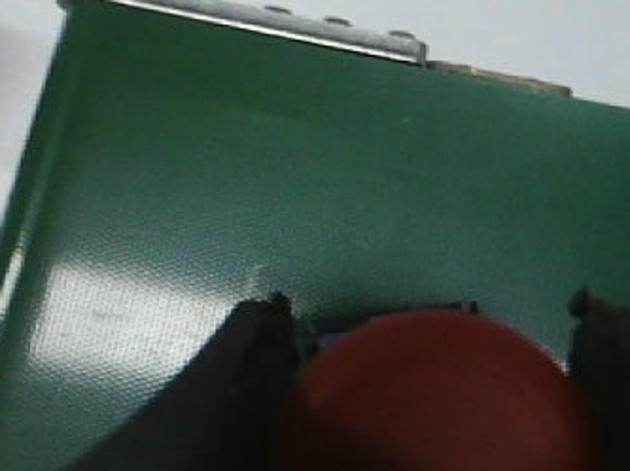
[request] Checking: how far is the point at column 600, row 271 from my camera right now? Report lengths in mm.
[reply] 190 millimeters.
[request] What's the z-distance of the point at column 553, row 343 from the camera? Report lengths in mm.
[reply] 189 millimeters.
[request] Could you estimate how far the point at column 453, row 237 is from the camera? Report lengths in mm.
[reply] 192 millimeters.
[request] Along the viewing direction, how far away is the point at column 241, row 123? Report lengths in mm.
[reply] 197 millimeters.
